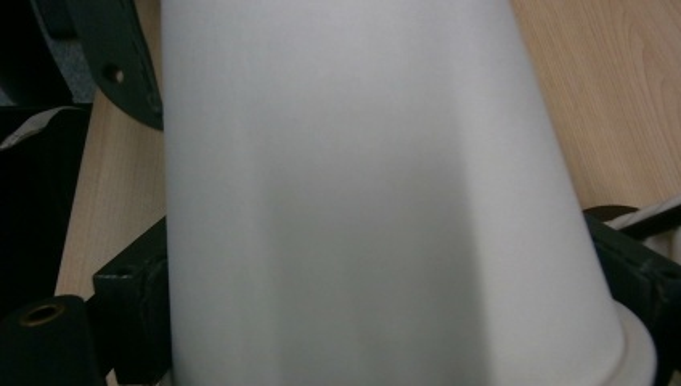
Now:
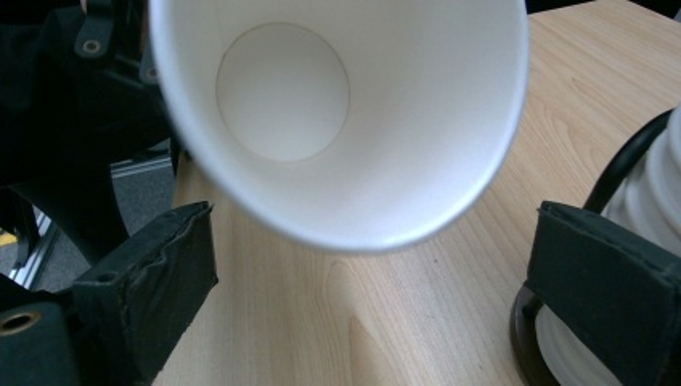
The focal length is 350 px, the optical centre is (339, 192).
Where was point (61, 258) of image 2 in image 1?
out of view
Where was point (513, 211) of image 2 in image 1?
[559, 133]
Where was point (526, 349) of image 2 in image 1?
hidden
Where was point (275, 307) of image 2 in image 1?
hidden
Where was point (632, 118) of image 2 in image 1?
out of view
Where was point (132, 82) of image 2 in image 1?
moved
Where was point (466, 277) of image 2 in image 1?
hidden
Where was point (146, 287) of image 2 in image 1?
on the gripper
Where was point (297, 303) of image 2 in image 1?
hidden
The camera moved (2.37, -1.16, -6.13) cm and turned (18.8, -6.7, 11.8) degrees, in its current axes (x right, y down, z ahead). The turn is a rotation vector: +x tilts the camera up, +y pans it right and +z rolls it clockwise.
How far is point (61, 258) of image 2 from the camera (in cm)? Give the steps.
In image 1: out of view, so can't triangulate
Depth by eye ≈ 99.8 cm
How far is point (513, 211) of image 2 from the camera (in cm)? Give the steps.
In image 1: (559, 133)
Lens distortion: small
Corrected for the turn = (559, 133) rotated by (-18.8, 6.7, -11.8) degrees = (608, 197)
Disparity in x = 608 − 513 = 95 px
Pixels from centre = 608 − 339 = 269 px
Depth = (focal length × move right − pixels from centre × move ahead) / disparity = (350 × 2.37 − 269 × (-6.13)) / 95 = (829.5 − (-1648.97)) / 95 = 2478.47 / 95 = 26.1 cm
